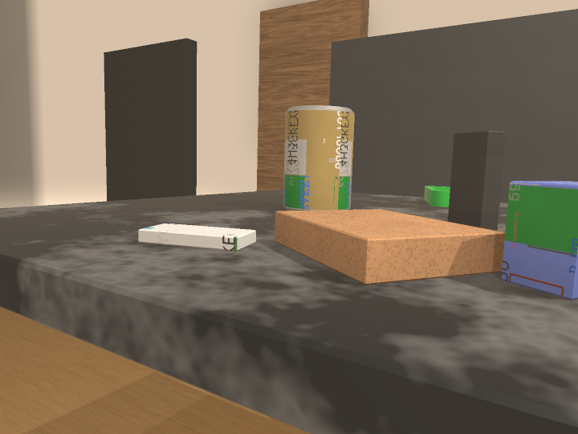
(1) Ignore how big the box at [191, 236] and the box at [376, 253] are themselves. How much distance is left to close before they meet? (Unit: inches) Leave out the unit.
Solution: 0.5
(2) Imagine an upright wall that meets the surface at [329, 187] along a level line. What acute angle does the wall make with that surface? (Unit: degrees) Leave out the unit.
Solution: 0
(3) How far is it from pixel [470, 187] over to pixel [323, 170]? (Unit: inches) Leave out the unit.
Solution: 5.9
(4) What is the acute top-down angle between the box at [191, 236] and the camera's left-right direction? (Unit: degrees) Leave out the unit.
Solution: 17
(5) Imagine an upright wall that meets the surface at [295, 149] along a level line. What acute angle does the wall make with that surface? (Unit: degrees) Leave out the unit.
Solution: 0
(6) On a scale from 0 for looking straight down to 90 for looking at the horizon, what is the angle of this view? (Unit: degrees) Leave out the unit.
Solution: 83
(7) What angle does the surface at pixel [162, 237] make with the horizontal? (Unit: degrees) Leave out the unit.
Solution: 90
